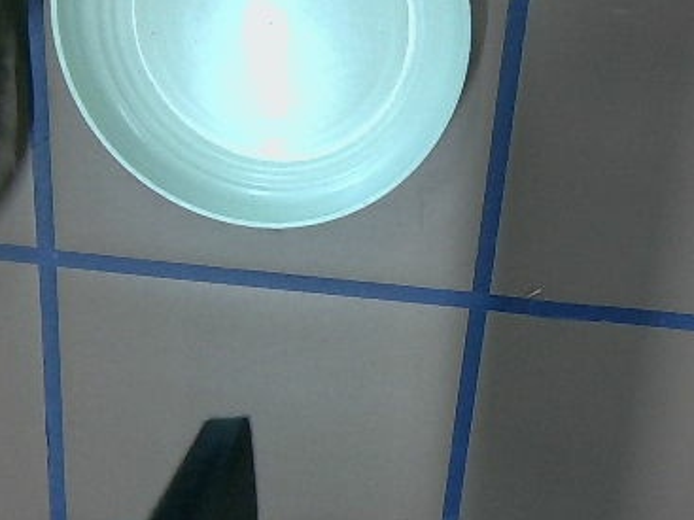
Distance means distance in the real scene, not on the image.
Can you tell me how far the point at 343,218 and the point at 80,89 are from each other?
14.3 cm

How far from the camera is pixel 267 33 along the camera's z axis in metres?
0.43

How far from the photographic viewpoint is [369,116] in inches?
17.32

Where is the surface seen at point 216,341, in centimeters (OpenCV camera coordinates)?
(-7.2, 4.5, 51.2)

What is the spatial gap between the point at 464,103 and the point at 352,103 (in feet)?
0.18

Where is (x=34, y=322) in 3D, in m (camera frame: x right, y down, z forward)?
(-0.173, 0.034, 0.522)

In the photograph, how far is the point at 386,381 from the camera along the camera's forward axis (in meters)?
0.51

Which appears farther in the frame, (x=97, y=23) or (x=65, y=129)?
(x=65, y=129)

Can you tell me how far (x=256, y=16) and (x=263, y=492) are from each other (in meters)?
0.28

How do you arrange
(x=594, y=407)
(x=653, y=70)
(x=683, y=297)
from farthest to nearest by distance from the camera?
(x=594, y=407), (x=683, y=297), (x=653, y=70)

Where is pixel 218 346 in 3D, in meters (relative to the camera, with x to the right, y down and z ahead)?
(-0.071, 0.049, 0.513)

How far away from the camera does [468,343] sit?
0.49 metres

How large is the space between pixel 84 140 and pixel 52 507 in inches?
9.30

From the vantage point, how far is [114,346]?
521 mm

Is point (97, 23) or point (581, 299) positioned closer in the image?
point (97, 23)

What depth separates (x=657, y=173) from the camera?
442 millimetres

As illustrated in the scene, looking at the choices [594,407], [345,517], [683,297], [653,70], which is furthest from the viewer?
[345,517]

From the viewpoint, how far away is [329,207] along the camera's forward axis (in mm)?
448

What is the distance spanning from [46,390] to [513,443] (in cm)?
27.2

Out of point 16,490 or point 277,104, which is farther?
point 16,490

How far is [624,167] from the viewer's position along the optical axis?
0.44m

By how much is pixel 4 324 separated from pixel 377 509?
0.24 meters

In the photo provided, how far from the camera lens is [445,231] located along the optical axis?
0.47 meters
